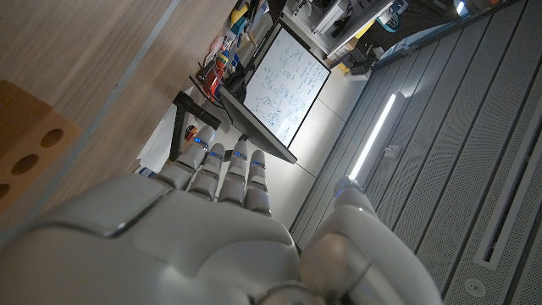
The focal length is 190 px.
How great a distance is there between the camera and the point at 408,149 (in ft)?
5.40

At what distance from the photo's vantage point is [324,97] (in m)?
2.53

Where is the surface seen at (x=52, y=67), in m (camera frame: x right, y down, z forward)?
(-0.209, -0.080, 0.182)

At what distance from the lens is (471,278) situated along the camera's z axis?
3.173 feet

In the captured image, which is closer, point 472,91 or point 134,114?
point 134,114

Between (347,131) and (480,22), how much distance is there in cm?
142.8

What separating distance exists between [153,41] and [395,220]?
175.1 cm

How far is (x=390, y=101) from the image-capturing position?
193.9 centimetres

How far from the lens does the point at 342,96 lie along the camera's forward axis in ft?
8.55

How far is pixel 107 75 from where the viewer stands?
255 millimetres

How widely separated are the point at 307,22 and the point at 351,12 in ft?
1.52

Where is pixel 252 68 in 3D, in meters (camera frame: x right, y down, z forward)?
(-0.159, -0.892, 2.038)

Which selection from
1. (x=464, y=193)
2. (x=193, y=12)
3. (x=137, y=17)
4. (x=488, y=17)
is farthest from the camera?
(x=488, y=17)

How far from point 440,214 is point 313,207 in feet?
4.18

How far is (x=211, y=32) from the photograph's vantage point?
1.698 ft

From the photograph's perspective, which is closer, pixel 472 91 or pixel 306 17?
pixel 472 91

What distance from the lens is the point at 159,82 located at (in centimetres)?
40.2

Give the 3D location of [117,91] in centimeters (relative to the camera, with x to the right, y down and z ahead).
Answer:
(-23.3, -9.3, 29.2)

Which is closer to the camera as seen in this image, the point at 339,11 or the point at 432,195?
the point at 432,195

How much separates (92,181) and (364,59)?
2618mm

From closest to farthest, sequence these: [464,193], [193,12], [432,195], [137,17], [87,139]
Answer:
[137,17]
[87,139]
[193,12]
[464,193]
[432,195]

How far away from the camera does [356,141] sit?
89.98 inches

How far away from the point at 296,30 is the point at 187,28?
219.3 cm
